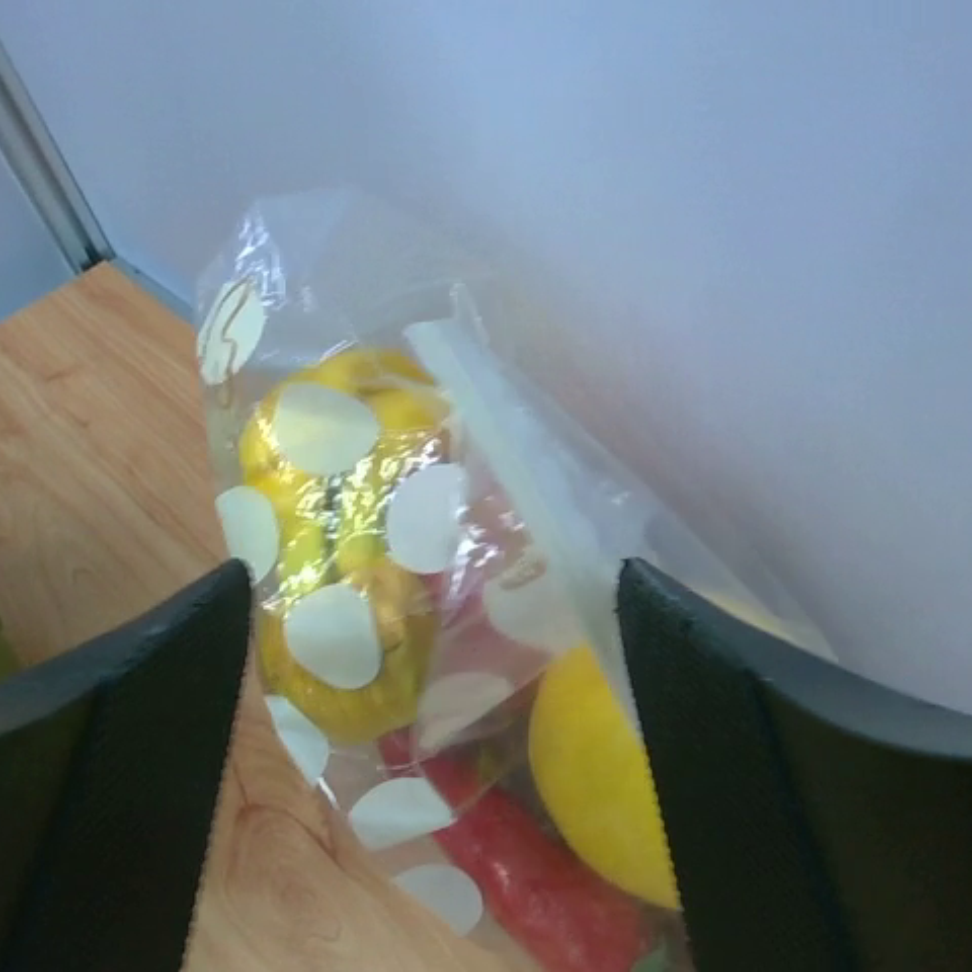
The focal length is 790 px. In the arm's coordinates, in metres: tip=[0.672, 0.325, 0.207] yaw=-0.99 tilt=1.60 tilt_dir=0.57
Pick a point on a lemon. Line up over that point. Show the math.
Lemon: at (592, 770)
Spot straight below the gripper: (461, 703)
Offset right in the image ≈ 0.029 m
Offset up in the image ≈ -0.013 m
Image right, in the arm's axes = (cos(yaw), sin(yaw)) = (cos(-0.99), sin(-0.99)) = (0.549, -0.836)
Image up, in the arm's axes = (-sin(yaw), cos(yaw)) = (0.836, 0.549)
Move = offset right * image right + offset up * image up = 0.029 * (0.549, -0.836) + (-0.013) * (0.836, 0.549) = (0.005, -0.031) m
New position = tip + move = (0.672, 0.325) + (0.005, -0.031) = (0.677, 0.294) m
Distance to move = sqrt(0.005^2 + (-0.031)^2) = 0.031 m
Lined up already (within 0.02 m)? 0.031 >= 0.02, so no
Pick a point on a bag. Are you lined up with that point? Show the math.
Bag: at (434, 531)
Spot straight below the gripper: (461, 703)
Offset right in the image ≈ -0.003 m
Offset up in the image ≈ 0.030 m
Image right, in the arm's axes = (cos(yaw), sin(yaw)) = (cos(-0.99), sin(-0.99)) = (0.549, -0.836)
Image up, in the arm's axes = (-sin(yaw), cos(yaw)) = (0.836, 0.549)
Move = offset right * image right + offset up * image up = -0.003 * (0.549, -0.836) + 0.030 * (0.836, 0.549) = (0.023, 0.019) m
New position = tip + move = (0.672, 0.325) + (0.023, 0.019) = (0.695, 0.344) m
Distance to move = sqrt(0.023^2 + 0.019^2) = 0.030 m
Lined up (within 0.02 m)? 0.030 >= 0.02, so no
